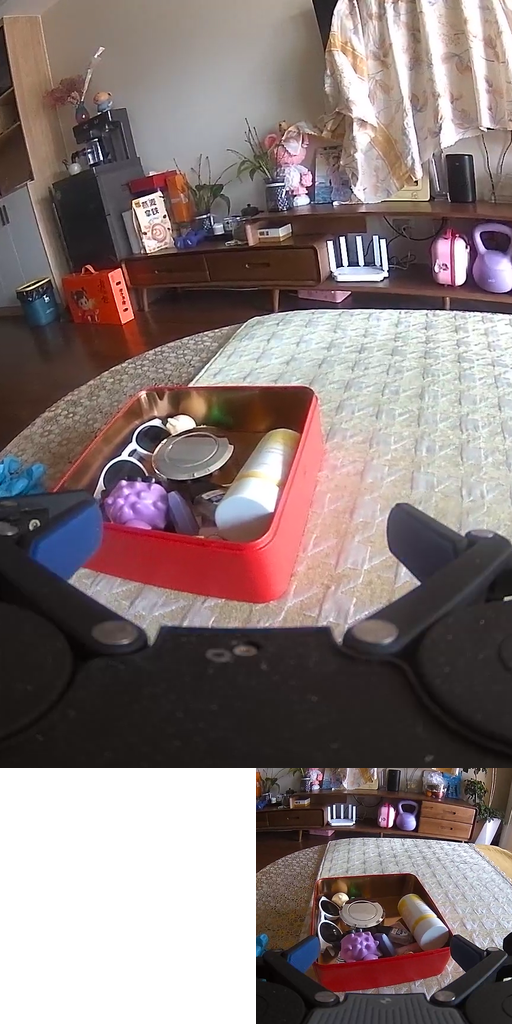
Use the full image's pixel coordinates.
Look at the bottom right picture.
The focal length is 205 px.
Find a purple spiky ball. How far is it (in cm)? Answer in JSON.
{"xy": [359, 946], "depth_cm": 24.4}
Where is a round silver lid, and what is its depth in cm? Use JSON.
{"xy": [361, 912], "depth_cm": 32.5}
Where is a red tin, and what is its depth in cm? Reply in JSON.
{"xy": [382, 968], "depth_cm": 22.2}
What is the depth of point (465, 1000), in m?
0.057
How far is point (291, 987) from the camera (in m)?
0.063
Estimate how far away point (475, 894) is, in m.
0.447
